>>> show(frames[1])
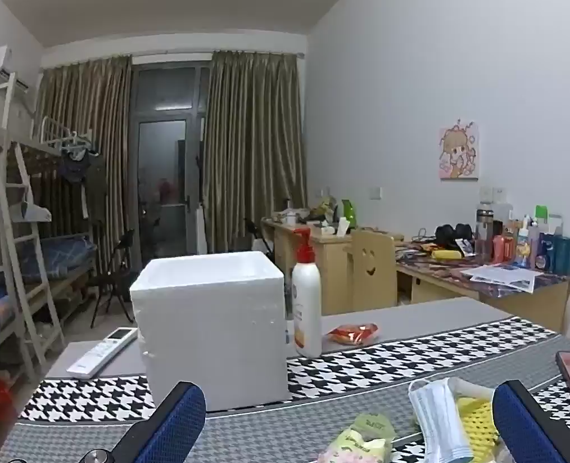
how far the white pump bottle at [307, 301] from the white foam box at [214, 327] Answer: around 17.8 centimetres
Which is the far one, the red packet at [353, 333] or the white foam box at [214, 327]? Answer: the red packet
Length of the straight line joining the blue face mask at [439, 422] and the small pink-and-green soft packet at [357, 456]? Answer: around 8.7 centimetres
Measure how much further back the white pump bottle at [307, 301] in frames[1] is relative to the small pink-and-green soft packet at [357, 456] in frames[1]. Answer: around 25.3 centimetres
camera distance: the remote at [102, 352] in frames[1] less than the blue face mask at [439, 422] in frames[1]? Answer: no
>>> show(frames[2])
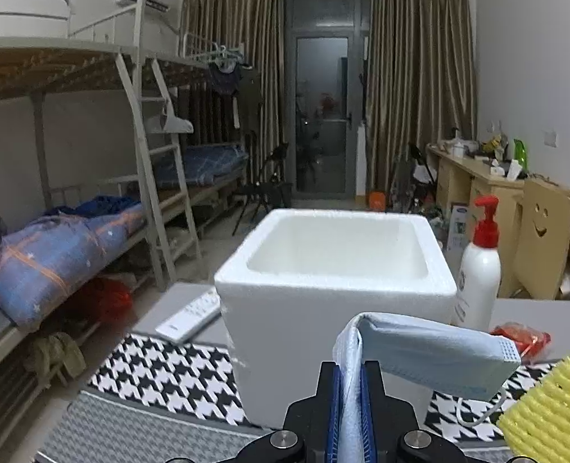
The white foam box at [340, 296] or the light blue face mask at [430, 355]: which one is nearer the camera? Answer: the light blue face mask
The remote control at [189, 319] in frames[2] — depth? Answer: around 45.6 centimetres
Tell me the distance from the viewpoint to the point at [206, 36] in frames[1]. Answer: around 368.3 centimetres
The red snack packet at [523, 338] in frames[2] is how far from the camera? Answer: around 34.1 centimetres
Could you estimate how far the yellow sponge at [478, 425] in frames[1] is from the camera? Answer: around 24.6 centimetres
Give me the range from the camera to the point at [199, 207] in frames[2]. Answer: around 322.5 centimetres
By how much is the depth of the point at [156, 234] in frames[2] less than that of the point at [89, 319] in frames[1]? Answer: 76.3 centimetres
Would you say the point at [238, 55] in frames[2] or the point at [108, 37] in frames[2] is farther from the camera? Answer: the point at [238, 55] in frames[2]
